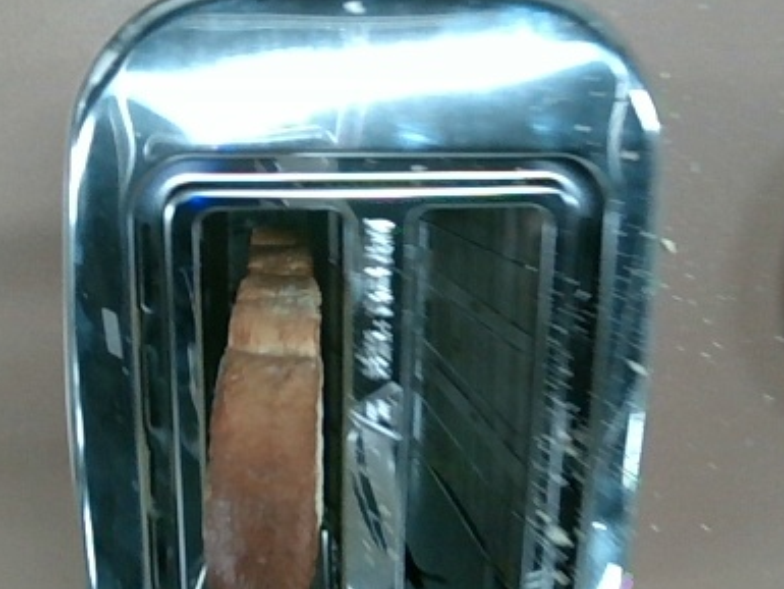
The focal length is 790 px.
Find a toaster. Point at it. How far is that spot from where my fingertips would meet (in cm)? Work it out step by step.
Where the fingertips would meet: pixel (270, 576), depth ≈ 16.4 cm
Toaster: pixel (451, 131), depth ≈ 18.8 cm
Forward = object depth - fingertip depth = 18.8 - 16.4 = 2.4 cm
Right of the fingertips ≈ 4.1 cm
Down from the fingertips ≈ -9.7 cm
Straight-line distance = √(forward² + right² + down²) = √(2.4² + 4.1² + (-9.7)²) = 10.8 cm
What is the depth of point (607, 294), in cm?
20.4
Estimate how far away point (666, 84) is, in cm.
38.3
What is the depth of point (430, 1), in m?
0.183
